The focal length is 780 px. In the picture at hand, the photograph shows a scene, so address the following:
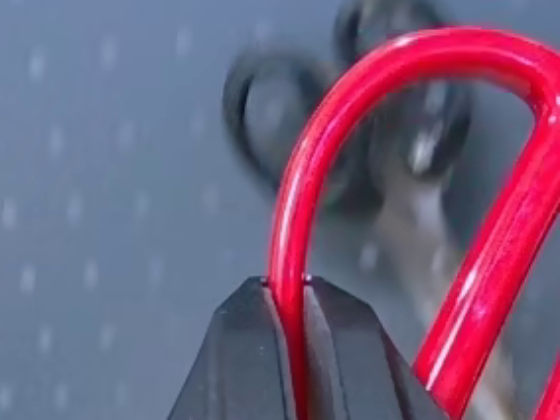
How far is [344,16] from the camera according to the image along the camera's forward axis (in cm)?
20.7

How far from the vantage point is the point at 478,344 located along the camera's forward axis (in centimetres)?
11.6

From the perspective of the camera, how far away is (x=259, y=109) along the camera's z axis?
8.37 inches

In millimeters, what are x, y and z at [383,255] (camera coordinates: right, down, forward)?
(30, 13, 226)

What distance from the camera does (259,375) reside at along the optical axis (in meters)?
0.101

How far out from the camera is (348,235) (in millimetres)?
225

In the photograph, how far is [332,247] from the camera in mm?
227

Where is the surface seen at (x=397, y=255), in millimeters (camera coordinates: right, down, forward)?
(33, 13, 222)

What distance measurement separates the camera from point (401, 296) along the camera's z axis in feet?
0.751

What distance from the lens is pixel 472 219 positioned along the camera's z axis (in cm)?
22.2

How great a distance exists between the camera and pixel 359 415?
0.093 metres
